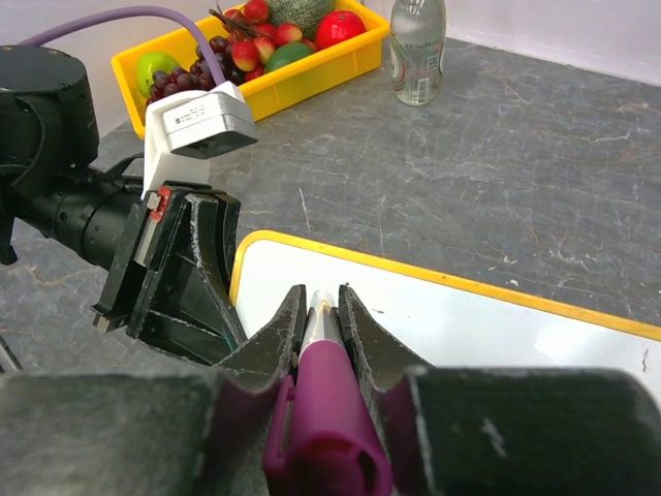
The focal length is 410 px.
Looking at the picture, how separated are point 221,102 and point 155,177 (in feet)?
0.183

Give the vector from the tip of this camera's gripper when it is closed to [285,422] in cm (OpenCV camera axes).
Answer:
(-0.5, 1.0, -8.3)

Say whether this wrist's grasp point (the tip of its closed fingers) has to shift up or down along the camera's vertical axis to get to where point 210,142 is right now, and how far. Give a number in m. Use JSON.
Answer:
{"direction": "up", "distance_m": 0.078}

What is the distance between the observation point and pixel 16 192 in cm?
23.9

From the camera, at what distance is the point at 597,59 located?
1.756ft

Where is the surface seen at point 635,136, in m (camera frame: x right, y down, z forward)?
(0.344, -0.125, 0.447)

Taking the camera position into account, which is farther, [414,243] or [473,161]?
[473,161]

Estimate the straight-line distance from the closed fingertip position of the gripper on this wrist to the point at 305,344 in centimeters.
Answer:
4.7

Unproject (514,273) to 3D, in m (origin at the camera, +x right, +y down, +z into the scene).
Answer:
(0.173, 0.023, 0.373)

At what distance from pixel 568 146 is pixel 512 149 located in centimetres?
6.0

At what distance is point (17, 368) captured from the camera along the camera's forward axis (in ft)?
1.307

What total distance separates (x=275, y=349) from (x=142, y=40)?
0.749m

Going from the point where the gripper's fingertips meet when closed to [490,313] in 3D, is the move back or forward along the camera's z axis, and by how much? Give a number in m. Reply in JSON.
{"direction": "forward", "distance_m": 0.055}

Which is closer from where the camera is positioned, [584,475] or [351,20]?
[584,475]

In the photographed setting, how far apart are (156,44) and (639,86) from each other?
0.685 m

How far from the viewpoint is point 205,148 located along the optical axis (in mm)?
234

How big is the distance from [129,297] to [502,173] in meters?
0.390

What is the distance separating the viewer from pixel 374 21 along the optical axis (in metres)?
0.570

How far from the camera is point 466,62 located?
0.577 m

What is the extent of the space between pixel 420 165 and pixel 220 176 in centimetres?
25.1

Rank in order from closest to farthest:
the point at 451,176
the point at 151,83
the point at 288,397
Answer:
the point at 288,397 → the point at 451,176 → the point at 151,83

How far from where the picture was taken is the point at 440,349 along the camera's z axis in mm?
215

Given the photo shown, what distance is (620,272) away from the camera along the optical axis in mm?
357

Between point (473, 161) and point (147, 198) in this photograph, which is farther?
point (473, 161)

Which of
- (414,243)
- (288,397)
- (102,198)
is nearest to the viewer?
(288,397)

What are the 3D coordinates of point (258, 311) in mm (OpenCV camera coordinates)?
(-43, 39, 250)

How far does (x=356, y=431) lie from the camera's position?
2.41 inches
